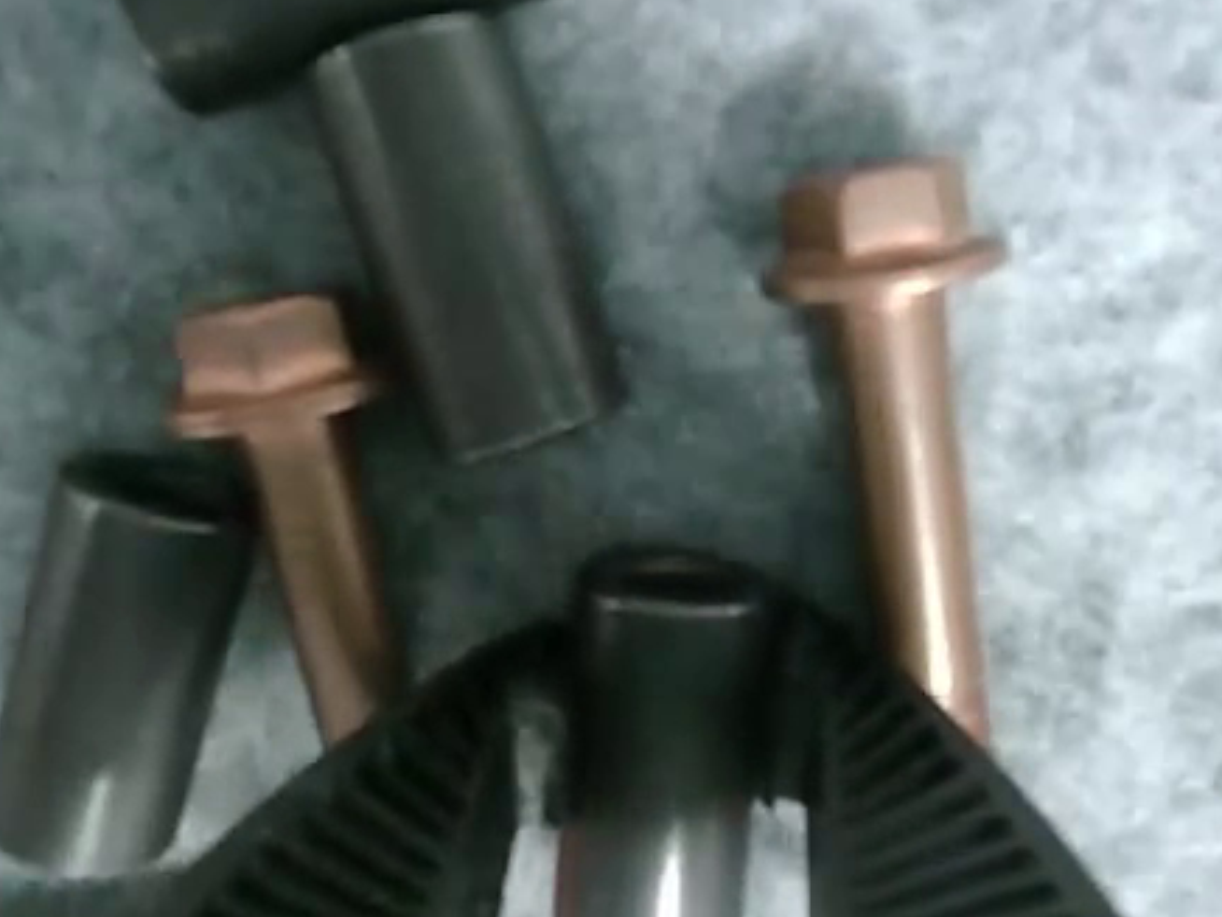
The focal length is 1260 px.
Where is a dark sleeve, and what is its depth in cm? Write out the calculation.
Position in the image: (660, 738)
Edge pixels: (567, 755), (759, 771)
Size in the image = √((759 − 567)² + (771 − 755)²) = 193 px
Actual size ≈ 1.7 cm
Distance = focal length × actual size ÷ size in the image = 1260 × 1.7 ÷ 193 = 11.1 cm
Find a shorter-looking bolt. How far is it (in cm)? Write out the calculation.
Position in the image: (304, 486)
Edge pixels: (230, 308), (402, 676)
Size in the image = √((402 − 230)² + (676 − 308)²) = 406 px
Actual size ≈ 3.6 cm
Distance = focal length × actual size ÷ size in the image = 1260 × 3.6 ÷ 406 = 11.2 cm
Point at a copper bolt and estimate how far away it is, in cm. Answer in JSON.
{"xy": [903, 458], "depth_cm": 10.6}
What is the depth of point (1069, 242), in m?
0.112
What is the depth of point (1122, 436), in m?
0.116
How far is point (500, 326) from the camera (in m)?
0.101
